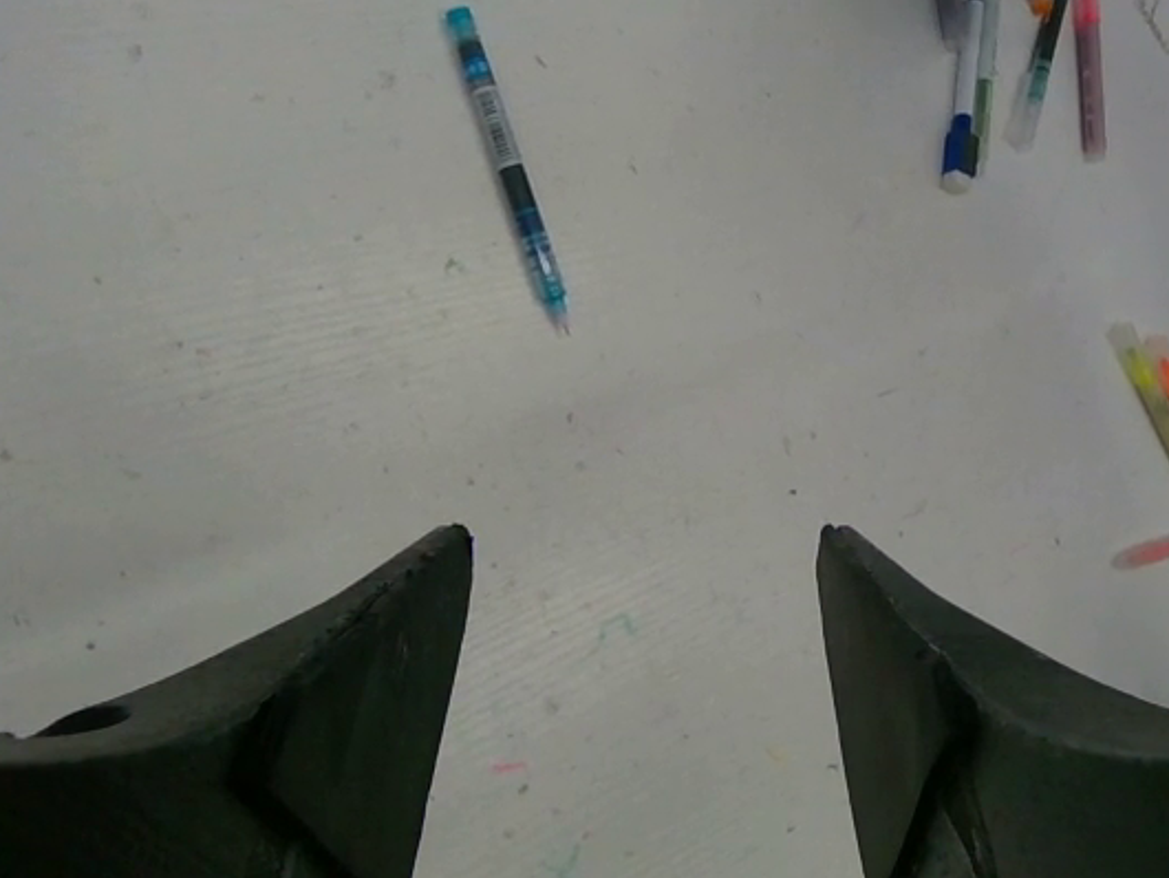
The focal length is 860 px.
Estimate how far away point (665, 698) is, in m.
0.335
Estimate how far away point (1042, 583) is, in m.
0.449
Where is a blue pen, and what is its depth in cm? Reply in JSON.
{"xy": [457, 20], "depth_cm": 30.8}
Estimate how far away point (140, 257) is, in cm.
25.7
